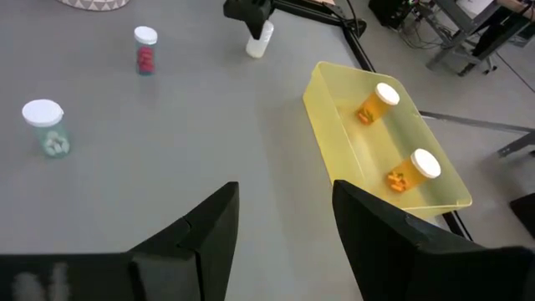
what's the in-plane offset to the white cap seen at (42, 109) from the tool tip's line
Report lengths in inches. left: 7.9 inches, up: 0.3 inches
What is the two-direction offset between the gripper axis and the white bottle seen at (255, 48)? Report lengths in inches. left: 1.1 inches, up: 2.1 inches
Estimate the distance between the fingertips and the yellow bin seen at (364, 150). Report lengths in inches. 14.9 inches
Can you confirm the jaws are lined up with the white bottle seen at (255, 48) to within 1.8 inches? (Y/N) N
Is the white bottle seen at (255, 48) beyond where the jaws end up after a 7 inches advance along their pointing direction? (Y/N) Y
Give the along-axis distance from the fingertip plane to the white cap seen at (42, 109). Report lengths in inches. 5.1 inches
